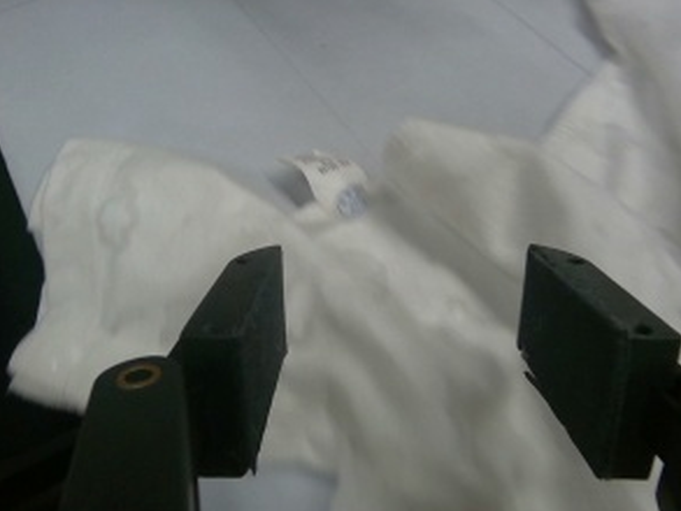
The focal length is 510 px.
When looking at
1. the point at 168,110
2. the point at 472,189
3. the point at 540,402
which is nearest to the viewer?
the point at 540,402

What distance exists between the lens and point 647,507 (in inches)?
4.70

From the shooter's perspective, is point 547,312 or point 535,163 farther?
point 535,163

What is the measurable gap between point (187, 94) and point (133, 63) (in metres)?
0.03

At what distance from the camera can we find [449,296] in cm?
14.7

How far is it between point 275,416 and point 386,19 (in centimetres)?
16.4

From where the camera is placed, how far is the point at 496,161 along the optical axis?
172mm

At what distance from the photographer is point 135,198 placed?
0.518ft

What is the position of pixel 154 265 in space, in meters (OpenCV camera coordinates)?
(-0.056, 0.003, 0.154)

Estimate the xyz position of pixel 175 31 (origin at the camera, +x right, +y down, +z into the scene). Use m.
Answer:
(-0.068, -0.093, 0.211)

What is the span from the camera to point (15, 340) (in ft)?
0.76

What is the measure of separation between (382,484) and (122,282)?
0.10 metres

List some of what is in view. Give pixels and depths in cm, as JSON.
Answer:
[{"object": "crumpled white cloth", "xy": [389, 361], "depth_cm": 13.9}, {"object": "small label", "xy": [326, 182], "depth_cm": 17.1}]

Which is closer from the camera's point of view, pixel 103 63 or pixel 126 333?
pixel 126 333

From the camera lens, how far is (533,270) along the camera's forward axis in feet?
0.31

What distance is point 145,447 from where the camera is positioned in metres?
0.06

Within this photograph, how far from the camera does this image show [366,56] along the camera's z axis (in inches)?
7.86

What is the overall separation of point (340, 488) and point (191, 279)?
7.2cm
